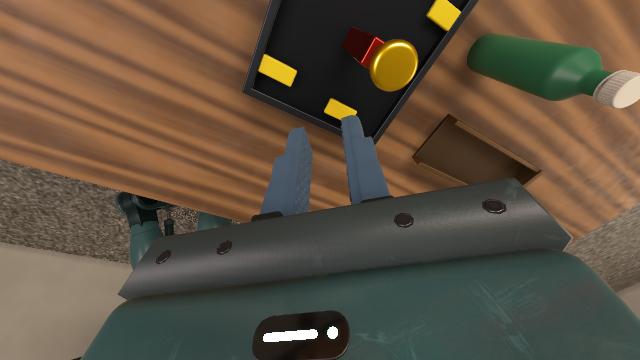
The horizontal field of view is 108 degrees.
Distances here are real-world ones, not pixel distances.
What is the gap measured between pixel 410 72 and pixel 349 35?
123 mm

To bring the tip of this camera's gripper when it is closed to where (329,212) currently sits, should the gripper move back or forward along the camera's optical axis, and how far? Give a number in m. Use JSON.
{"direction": "back", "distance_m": 0.083}

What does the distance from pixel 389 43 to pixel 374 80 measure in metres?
0.02

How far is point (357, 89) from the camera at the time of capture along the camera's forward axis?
29.4 centimetres

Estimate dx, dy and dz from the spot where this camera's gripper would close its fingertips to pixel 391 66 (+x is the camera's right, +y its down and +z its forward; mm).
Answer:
(43, -46, 4)

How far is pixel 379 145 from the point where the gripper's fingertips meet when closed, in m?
0.27

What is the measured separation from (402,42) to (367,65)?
45 mm

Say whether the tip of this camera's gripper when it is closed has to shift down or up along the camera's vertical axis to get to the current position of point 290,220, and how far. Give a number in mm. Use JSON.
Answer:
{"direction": "down", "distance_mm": 40}

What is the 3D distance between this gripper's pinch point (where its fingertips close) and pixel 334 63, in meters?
0.17

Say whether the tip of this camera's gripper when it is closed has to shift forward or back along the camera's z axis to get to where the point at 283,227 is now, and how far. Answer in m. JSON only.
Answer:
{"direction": "back", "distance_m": 0.082}

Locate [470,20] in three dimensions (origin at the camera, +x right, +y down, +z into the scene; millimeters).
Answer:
(192, -204, 298)

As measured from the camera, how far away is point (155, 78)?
1.007ft

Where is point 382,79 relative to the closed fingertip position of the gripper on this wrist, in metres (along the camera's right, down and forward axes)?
(0.038, -0.040, 0.008)

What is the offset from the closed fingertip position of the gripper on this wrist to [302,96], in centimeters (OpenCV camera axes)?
(-2.6, -7.6, 14.3)

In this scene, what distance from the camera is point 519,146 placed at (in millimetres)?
426

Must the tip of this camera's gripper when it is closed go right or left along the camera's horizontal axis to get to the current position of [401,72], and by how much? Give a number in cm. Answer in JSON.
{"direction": "right", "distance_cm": 5.1}

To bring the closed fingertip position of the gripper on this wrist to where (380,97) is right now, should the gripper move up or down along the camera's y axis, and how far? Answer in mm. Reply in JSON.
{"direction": "up", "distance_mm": 79}

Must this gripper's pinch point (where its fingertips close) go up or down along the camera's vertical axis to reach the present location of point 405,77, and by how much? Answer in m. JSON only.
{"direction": "up", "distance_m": 0.041}

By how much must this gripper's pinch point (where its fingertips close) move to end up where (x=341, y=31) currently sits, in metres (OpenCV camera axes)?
(0.020, -0.134, 0.105)

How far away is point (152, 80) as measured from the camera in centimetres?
30.8
